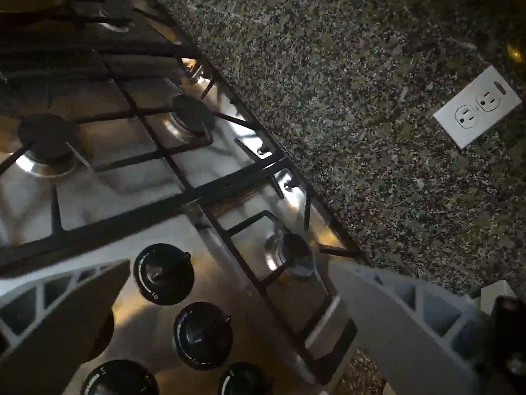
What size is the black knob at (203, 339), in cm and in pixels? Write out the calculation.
True size ≈ 6.8 cm
Edges: (203, 301), (203, 370)
Size in the image = 370 − 301 = 69 px
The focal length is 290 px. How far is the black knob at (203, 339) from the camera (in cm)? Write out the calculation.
Distance from the camera = focal length × true size / size in the image = 290 × 6.8 / 69 = 28.6 cm
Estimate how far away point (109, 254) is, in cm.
29.7
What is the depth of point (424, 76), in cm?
41.5
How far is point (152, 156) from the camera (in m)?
0.381
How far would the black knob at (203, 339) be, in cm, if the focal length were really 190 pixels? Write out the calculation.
Distance from the camera = focal length × true size / size in the image = 190 × 6.8 / 69 = 18.7 cm
